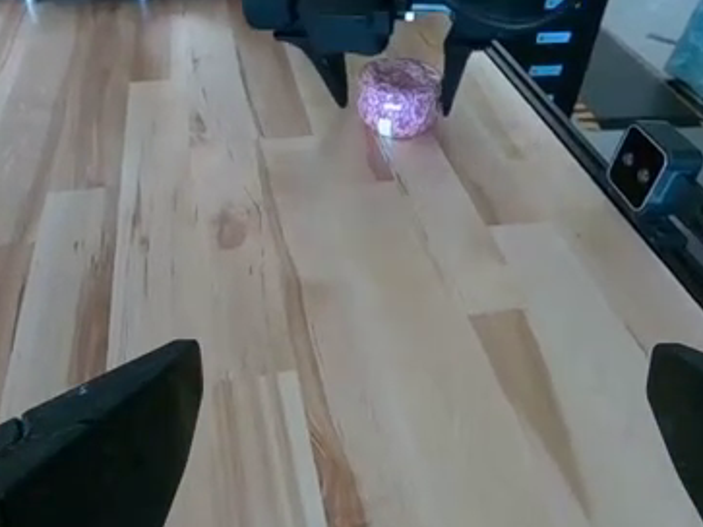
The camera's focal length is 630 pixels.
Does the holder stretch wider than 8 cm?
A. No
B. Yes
A
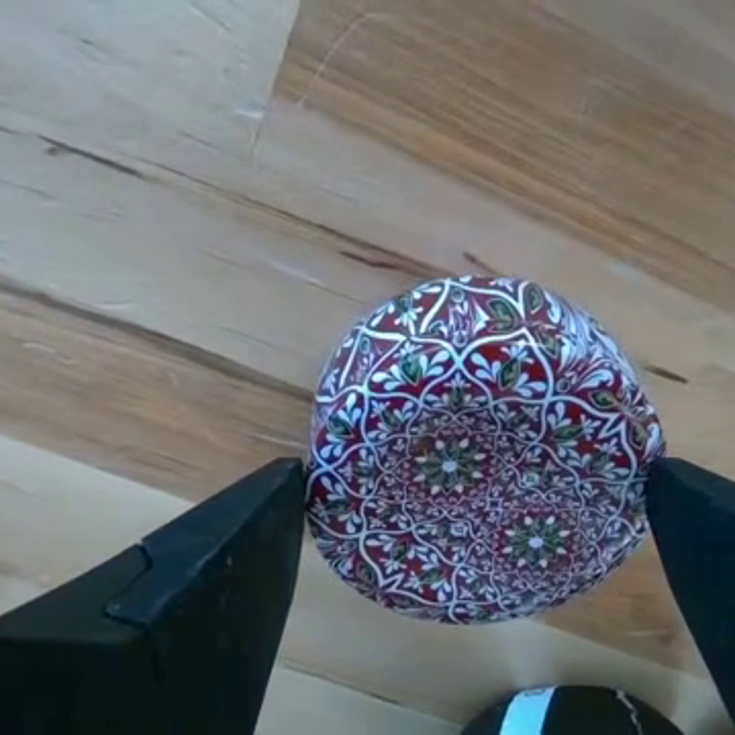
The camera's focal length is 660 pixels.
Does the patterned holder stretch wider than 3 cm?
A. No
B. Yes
B
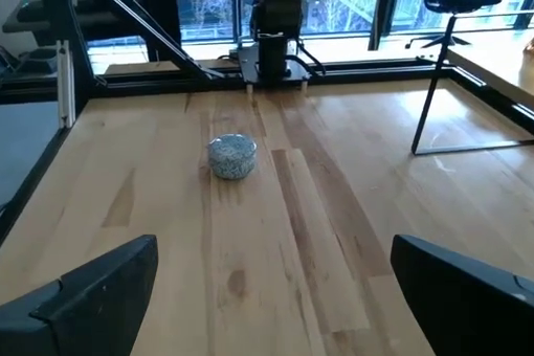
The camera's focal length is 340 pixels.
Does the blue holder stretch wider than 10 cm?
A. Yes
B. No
B
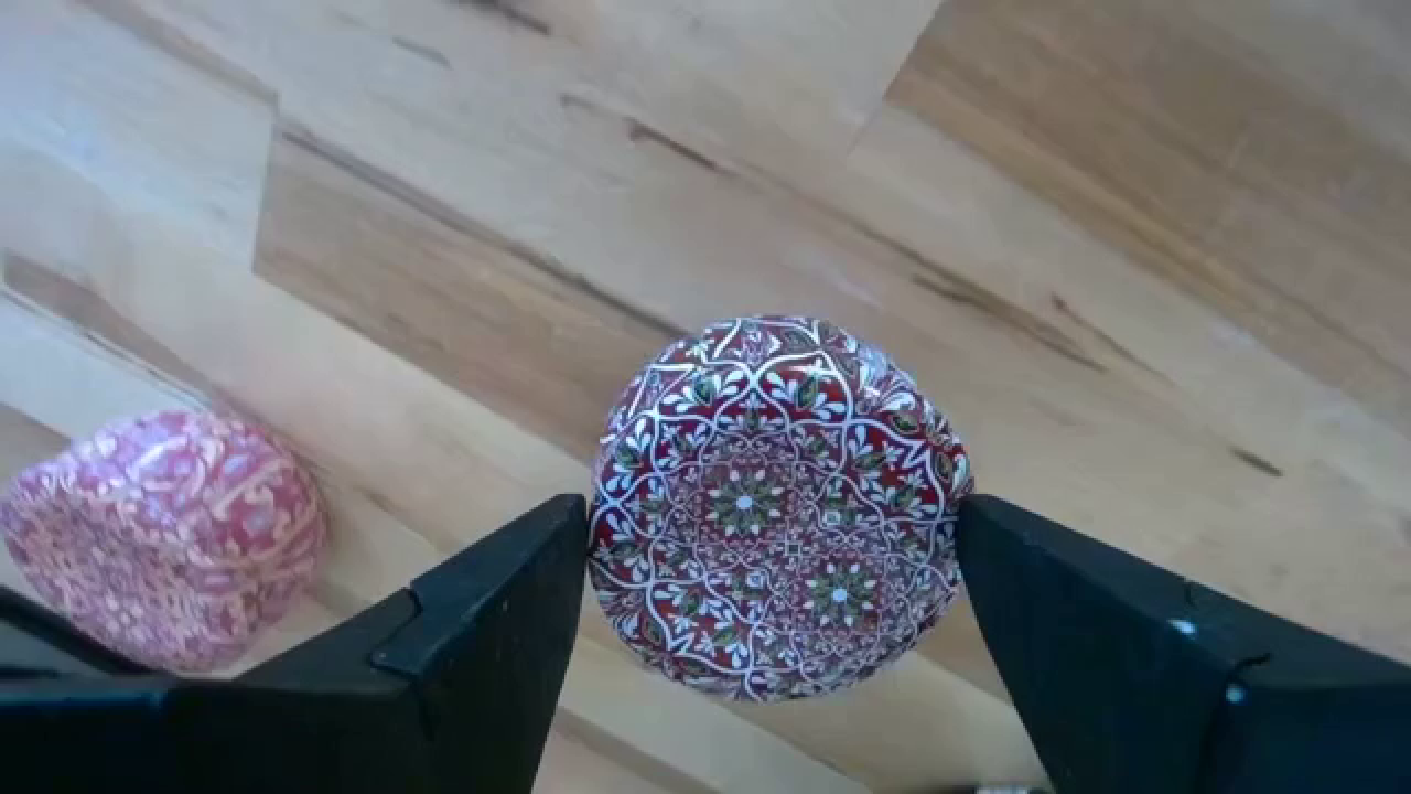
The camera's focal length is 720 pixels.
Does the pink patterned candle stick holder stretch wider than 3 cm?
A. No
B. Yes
B
